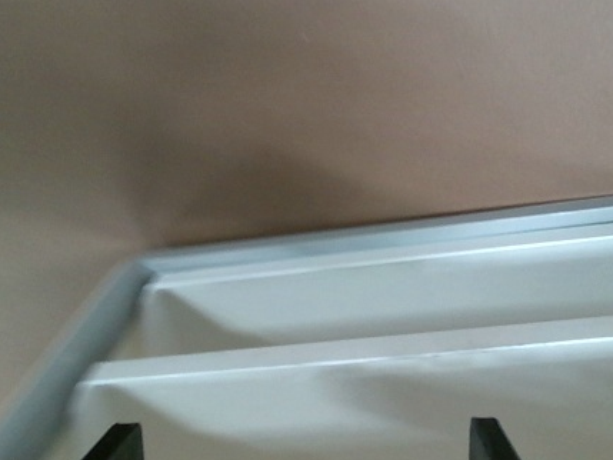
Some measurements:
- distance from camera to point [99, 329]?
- Estimated at 0.242 m.
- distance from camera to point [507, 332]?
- Estimated at 0.191 m.
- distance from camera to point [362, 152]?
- Estimated at 0.254 m.
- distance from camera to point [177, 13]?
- Estimated at 0.235 m.
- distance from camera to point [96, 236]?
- Estimated at 0.302 m.
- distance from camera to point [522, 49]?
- Estimated at 0.219 m.
